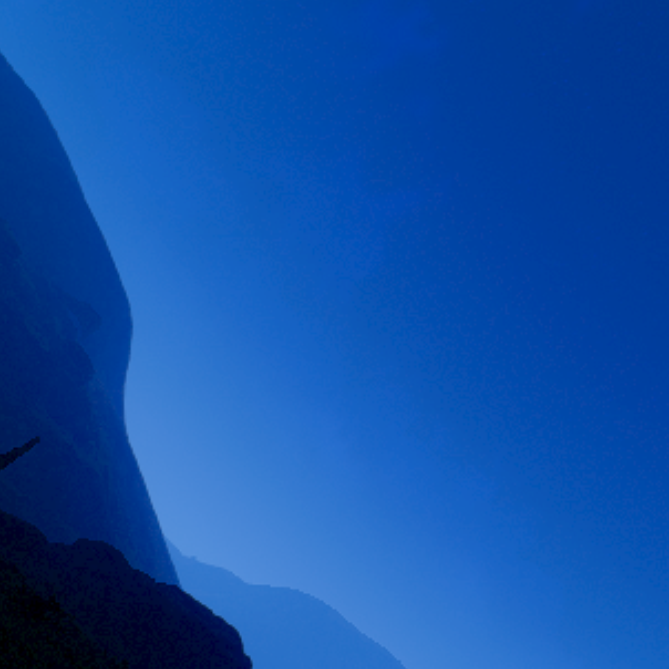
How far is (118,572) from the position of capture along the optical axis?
4084cm

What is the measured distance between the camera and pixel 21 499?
65.1 meters

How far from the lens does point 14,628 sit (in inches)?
446

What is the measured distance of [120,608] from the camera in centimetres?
3593

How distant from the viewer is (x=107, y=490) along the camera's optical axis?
8041 cm

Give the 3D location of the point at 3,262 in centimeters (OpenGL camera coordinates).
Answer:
(-3441, 642, -8660)

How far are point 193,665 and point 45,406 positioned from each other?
48.8 m

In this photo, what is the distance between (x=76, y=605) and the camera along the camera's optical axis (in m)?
35.5

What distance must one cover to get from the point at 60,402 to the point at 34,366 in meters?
4.49

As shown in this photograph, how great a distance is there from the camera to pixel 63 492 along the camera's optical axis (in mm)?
70226

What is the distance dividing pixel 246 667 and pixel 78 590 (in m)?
9.73

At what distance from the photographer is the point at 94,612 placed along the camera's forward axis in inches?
1397

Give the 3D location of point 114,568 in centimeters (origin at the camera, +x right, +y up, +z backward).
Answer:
(-1223, -1343, -4109)

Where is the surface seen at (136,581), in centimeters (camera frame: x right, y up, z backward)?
(-1083, -1390, -4002)

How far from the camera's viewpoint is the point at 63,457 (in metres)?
73.2

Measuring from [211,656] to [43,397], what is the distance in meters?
48.8
